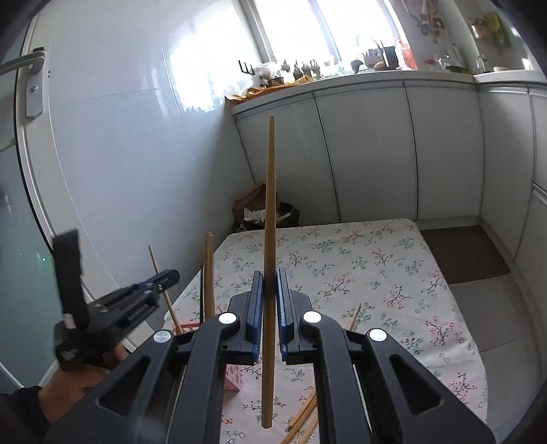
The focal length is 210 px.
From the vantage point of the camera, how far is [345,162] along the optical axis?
2.769ft

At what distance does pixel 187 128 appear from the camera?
65.9 cm

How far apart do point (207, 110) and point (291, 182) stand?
511 millimetres

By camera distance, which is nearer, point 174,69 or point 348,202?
point 174,69

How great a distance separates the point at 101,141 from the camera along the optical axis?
376 mm

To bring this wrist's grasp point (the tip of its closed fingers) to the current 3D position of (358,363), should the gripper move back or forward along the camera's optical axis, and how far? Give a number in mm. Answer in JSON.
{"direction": "back", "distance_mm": 72}

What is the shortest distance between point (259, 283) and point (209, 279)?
16.7 centimetres

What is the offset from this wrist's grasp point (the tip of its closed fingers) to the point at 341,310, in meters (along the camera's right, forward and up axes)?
(0.123, 0.201, -0.109)

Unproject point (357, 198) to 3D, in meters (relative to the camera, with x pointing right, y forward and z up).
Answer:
(0.402, 0.903, 0.127)

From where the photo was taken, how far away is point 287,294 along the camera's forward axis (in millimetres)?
91

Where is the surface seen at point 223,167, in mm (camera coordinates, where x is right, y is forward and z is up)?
(-192, 849, 247)

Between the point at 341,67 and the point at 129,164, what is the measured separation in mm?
1388

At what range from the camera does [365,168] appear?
824mm

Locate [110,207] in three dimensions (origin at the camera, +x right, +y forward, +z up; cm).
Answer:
(-39.7, 41.8, 4.9)

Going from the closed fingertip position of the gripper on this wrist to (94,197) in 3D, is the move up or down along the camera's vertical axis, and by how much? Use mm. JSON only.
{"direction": "up", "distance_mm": 106}

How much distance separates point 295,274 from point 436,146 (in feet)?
2.66

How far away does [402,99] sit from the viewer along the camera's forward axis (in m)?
0.61

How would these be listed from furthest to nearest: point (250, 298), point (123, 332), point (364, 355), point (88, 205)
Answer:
point (88, 205), point (123, 332), point (250, 298), point (364, 355)

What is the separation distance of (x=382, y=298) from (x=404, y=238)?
0.19 m

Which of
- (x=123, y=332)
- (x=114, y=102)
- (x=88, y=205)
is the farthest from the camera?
(x=114, y=102)

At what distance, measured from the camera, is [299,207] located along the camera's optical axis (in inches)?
40.80

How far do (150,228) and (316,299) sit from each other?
0.47 m

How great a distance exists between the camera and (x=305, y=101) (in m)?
0.77

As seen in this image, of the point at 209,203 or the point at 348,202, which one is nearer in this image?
the point at 209,203

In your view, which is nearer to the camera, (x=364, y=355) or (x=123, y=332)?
(x=364, y=355)

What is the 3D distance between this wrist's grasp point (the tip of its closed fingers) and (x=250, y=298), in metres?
0.04

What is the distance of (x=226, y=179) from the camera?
0.86m
